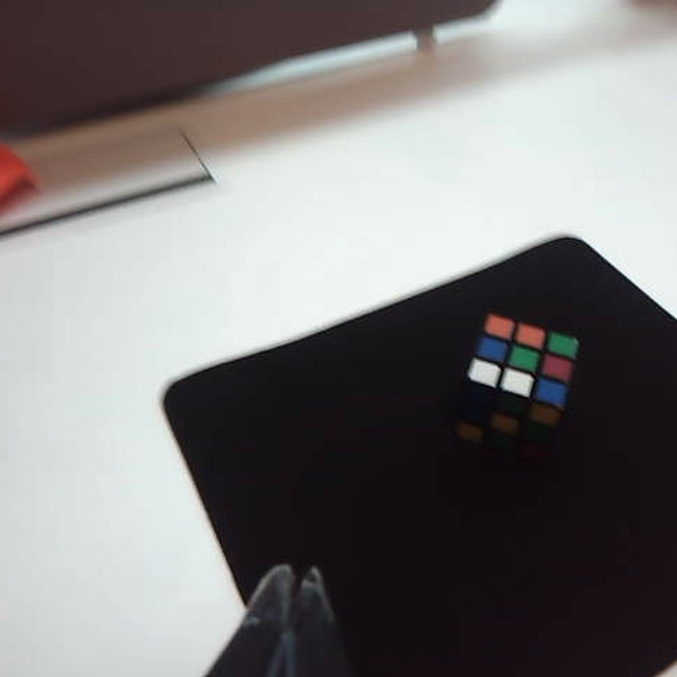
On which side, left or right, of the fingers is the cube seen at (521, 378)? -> Right
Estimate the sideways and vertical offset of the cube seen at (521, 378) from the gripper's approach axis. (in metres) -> Right 0.101 metres / down 0.120 metres
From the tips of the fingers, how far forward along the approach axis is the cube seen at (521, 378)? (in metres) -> Approximately 0.250 metres
